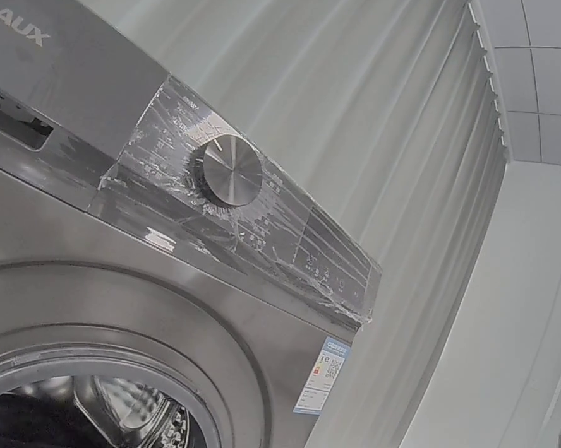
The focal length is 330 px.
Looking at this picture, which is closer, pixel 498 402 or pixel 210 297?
pixel 210 297

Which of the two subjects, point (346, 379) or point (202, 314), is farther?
point (346, 379)

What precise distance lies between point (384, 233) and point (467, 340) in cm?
146.8

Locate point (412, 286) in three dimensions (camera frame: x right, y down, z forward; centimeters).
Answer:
(71.5, 32.0, 166.3)

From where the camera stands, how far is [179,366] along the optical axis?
279 mm

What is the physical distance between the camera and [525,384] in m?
1.747

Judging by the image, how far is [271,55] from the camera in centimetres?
90.5

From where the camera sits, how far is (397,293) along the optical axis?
1550mm

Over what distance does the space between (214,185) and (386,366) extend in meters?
1.685

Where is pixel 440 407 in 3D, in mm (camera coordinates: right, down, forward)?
(1196, 1341, 1997)

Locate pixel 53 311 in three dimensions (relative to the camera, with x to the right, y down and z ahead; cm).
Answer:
(-16.7, 5.3, 21.1)

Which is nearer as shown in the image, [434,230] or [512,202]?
[434,230]

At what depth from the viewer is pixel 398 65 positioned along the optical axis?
1301 millimetres

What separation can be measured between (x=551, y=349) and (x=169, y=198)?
2.684m

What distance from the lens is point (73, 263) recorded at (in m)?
0.216

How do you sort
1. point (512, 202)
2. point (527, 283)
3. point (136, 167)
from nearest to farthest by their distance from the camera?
point (136, 167) → point (527, 283) → point (512, 202)

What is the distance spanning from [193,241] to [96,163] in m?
0.094

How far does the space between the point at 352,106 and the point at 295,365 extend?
39.64 inches

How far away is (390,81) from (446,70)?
0.609 m

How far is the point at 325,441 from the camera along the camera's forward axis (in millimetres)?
1321

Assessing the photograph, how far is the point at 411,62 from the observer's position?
4.483ft

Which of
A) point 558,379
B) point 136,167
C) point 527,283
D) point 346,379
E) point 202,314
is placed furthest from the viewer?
point 527,283

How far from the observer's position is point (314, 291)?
361mm
